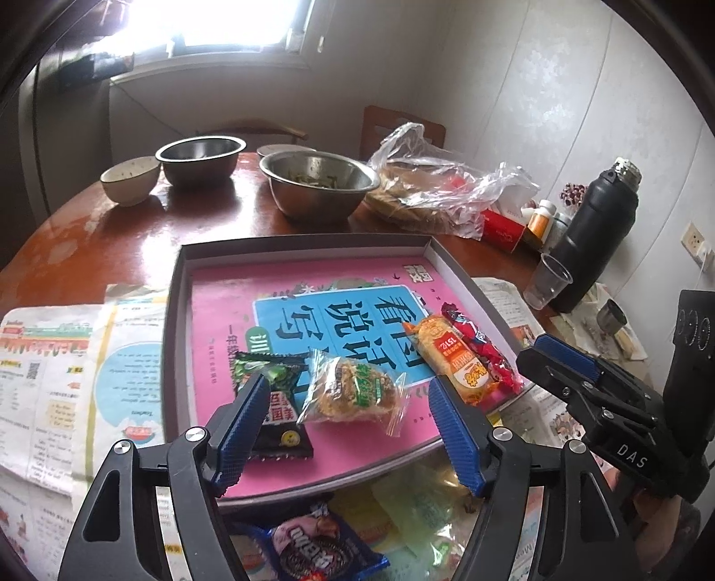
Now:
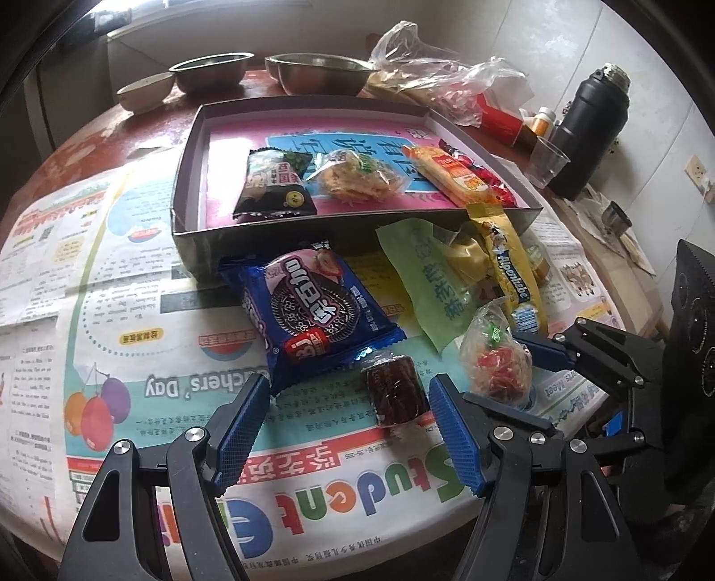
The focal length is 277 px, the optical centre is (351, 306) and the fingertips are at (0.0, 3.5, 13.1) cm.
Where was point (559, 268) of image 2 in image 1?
[548, 423]
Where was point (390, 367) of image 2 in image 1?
out of view
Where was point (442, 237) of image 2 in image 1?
[433, 469]
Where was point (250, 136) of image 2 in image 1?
[235, 293]
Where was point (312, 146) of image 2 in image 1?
[304, 321]
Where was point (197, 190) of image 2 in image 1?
[184, 383]
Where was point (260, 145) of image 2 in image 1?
[247, 315]
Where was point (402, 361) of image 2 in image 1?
out of view
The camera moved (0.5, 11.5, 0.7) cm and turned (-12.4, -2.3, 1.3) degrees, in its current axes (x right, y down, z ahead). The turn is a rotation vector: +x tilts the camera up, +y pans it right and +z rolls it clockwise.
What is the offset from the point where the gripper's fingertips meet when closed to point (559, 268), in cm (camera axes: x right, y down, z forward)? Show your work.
Same point in image 1: (548, 423)
Lens distortion: too large to triangulate
Depth by eye ≈ 23.5 cm
Right of the camera ≈ 22.4 cm
Down from the camera ≈ -4.1 cm
Offset = (right, down, depth) − fingertips = (22.4, -4.1, 23.5) − (0.0, 3.5, 13.1) = (22.4, -7.6, 10.4) cm
Is that point where the fingertips would close? no
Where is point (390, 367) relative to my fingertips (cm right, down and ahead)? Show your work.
Same point in image 1: out of view, so can't triangulate
Depth by eye ≈ 12.4 cm
Right of the camera = (x − centre x) × depth ÷ focal length = (390 − 351) × 12.4 ÷ 277 = 1.7 cm
Down from the camera = (y − centre y) × depth ÷ focal length = (367 − 306) × 12.4 ÷ 277 = 2.7 cm
Offset = (right, down, depth) − fingertips = (1.7, 2.7, 12.4) − (0.0, 3.5, 13.1) = (1.7, -0.8, -0.7) cm
Is that point where the fingertips would close? yes
